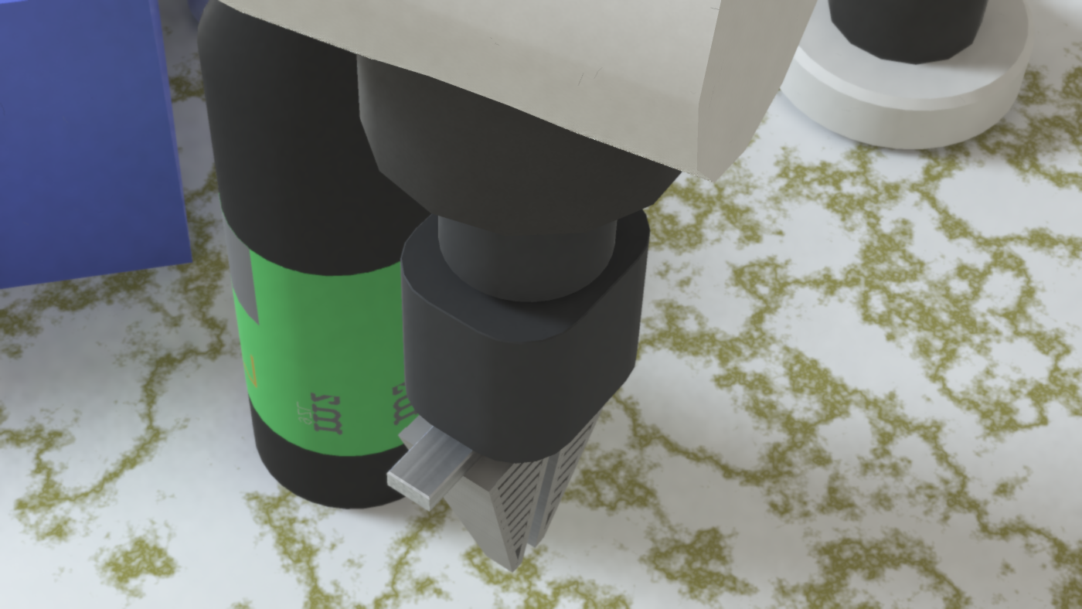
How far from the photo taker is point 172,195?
0.861 metres

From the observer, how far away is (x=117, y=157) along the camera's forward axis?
32.86 inches

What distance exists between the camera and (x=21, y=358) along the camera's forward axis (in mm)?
861

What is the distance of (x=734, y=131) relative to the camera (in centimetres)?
38.5

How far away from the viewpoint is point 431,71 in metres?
0.376

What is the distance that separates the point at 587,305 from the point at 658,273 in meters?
0.446

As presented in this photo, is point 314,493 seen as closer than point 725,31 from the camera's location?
No

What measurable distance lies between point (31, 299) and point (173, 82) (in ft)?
0.481

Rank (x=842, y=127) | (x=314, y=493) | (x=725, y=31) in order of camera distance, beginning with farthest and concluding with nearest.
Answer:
(x=842, y=127), (x=314, y=493), (x=725, y=31)

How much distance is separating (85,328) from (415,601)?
0.204m

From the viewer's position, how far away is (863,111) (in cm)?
93.8

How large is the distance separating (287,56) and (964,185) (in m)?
0.426

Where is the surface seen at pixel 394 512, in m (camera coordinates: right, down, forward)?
(-0.061, 0.087, 0.818)

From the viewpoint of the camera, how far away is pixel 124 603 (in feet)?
2.583

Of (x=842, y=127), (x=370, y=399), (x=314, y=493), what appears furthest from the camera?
(x=842, y=127)

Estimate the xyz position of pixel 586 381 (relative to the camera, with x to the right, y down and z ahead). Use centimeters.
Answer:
(1.1, 1.9, 48.0)

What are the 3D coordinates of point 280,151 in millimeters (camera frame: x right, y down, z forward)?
(-87, -51, 649)

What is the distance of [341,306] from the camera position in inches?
27.98

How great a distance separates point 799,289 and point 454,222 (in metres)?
0.474

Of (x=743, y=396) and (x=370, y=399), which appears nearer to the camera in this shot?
(x=370, y=399)

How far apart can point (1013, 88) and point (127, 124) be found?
16.81 inches

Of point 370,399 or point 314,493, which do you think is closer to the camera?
point 370,399

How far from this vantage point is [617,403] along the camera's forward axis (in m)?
0.857
